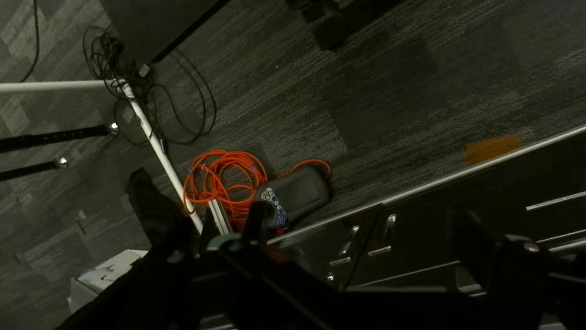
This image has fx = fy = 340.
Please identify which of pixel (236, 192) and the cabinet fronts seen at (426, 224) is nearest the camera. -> The cabinet fronts seen at (426, 224).
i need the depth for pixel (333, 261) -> 74.5 centimetres.
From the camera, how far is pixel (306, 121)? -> 118.8 centimetres.
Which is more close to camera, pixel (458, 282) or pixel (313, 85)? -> Pixel (458, 282).
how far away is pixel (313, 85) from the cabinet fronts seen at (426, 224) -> 63.6 centimetres.
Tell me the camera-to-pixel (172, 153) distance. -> 145.8 centimetres.
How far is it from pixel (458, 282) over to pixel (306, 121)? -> 81.8 centimetres.
